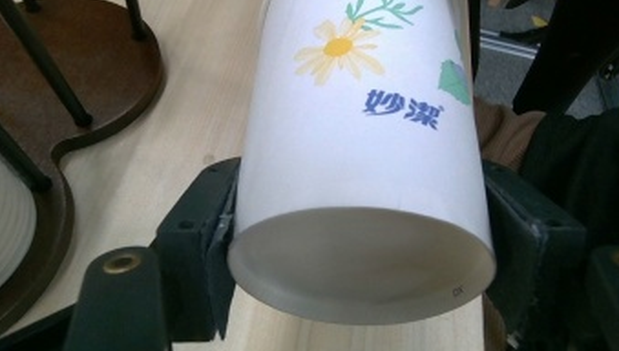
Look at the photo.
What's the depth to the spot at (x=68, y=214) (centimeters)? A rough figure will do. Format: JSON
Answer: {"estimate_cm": 18}
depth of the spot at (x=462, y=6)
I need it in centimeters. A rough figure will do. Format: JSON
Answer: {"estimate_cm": 31}
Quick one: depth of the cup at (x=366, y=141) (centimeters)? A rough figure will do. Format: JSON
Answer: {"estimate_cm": 6}
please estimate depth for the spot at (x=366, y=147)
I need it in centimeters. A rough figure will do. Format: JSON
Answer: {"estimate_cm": 6}
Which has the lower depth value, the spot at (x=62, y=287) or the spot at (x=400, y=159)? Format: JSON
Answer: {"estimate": "spot at (x=400, y=159)"}
